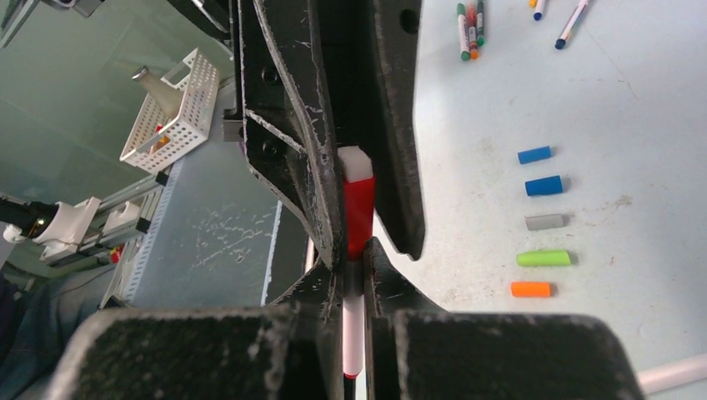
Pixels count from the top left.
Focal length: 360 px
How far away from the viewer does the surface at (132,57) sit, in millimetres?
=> 1314 mm.
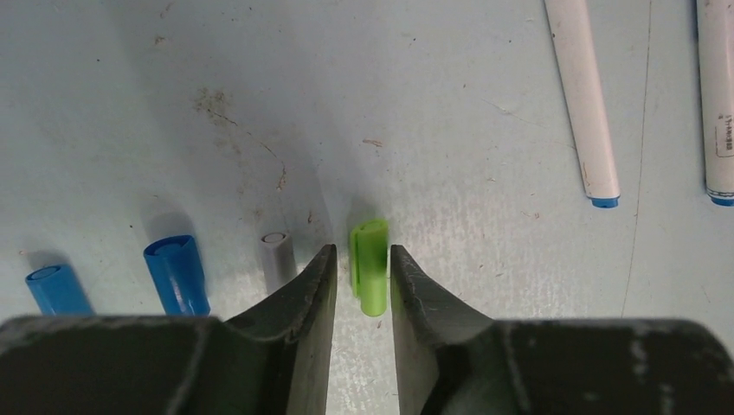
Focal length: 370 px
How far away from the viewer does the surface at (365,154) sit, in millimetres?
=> 140 mm.
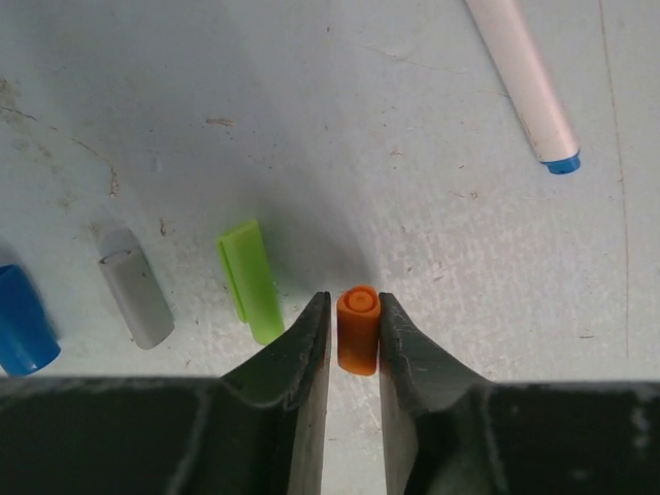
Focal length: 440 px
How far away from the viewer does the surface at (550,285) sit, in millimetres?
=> 165 mm.
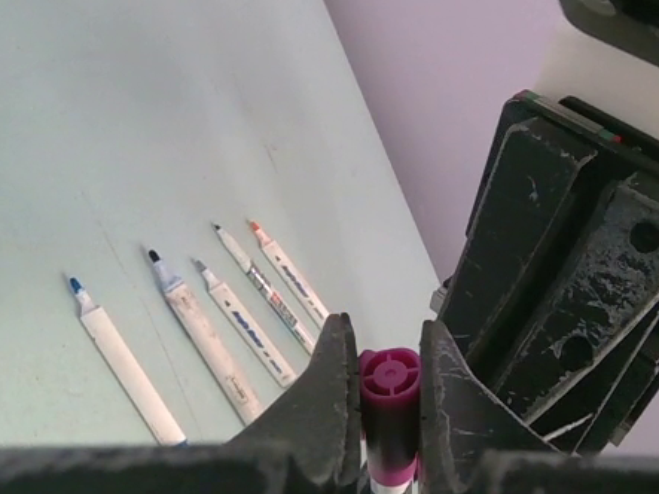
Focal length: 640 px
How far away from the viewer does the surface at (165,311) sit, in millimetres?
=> 404 mm.
